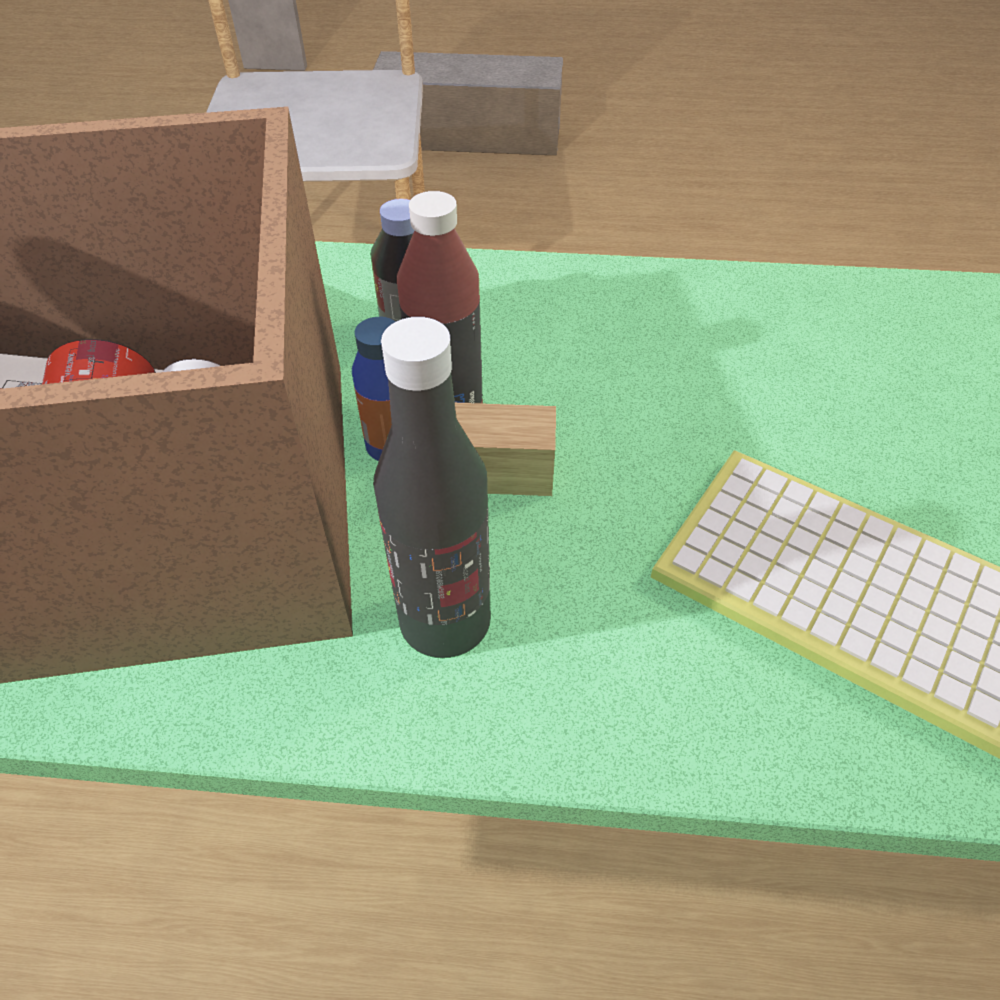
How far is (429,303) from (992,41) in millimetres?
3394

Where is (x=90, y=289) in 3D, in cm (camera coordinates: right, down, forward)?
(-29.1, -15.0, 59.8)

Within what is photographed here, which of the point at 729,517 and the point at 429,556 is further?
the point at 729,517

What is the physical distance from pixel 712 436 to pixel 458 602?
27.4cm

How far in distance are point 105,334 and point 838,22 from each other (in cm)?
336.4

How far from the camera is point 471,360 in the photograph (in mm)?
609

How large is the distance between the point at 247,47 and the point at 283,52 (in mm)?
122

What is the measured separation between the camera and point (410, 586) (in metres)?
0.473

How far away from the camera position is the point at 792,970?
1.126m

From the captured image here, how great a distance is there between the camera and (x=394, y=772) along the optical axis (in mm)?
482

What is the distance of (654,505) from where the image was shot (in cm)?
60.8

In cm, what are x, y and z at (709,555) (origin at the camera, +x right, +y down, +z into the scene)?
(14.0, 3.7, 56.2)

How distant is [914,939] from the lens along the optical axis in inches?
45.24

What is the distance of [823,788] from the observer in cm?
47.5

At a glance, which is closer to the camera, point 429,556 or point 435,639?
point 429,556

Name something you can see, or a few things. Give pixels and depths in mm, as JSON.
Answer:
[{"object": "bottle", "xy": [444, 288], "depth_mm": 554}]

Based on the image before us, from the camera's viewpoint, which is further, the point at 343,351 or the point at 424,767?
the point at 343,351

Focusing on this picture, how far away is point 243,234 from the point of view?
0.583m
